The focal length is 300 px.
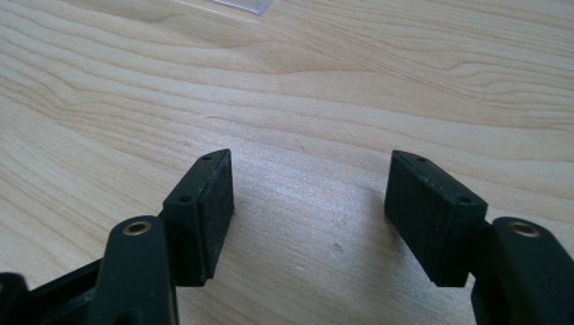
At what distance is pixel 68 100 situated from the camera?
5.21 inches

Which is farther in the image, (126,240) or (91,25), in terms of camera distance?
(91,25)

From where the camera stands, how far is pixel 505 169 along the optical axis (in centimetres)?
11.7

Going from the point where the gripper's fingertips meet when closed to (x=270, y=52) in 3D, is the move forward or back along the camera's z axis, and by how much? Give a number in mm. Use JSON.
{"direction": "forward", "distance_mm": 36}

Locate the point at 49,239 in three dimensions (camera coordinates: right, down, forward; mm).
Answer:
(-83, 27, 102)

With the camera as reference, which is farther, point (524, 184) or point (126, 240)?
point (524, 184)

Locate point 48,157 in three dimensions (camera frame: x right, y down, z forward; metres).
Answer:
(-0.096, -0.002, 0.118)

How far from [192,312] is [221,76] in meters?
0.100

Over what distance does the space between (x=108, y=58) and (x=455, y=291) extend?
0.178 meters

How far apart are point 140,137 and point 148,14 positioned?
83mm

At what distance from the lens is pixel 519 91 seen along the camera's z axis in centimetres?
13.7

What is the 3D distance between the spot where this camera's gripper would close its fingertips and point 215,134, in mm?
44

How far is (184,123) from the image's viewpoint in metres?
0.126

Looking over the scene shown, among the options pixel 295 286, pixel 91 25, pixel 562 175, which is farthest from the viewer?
pixel 91 25

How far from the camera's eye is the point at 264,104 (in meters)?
0.131

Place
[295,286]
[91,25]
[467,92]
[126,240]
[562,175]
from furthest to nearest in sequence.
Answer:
1. [91,25]
2. [467,92]
3. [562,175]
4. [295,286]
5. [126,240]

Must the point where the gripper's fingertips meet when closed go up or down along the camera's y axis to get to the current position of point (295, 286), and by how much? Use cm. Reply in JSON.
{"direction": "down", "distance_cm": 3.4}

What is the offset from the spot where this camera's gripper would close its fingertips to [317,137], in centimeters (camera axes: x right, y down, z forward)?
(0.4, -1.7, 1.1)

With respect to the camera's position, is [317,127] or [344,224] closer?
[344,224]

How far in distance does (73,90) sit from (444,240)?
159 millimetres

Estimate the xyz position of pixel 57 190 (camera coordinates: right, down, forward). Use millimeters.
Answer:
(-87, 11, 111)

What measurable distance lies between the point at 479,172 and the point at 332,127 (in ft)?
0.200

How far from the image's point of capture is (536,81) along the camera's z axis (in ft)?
0.458

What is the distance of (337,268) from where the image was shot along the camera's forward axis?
0.321 ft

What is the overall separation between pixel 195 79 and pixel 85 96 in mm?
50

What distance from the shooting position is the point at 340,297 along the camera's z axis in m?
0.093

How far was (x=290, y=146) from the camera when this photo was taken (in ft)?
0.396
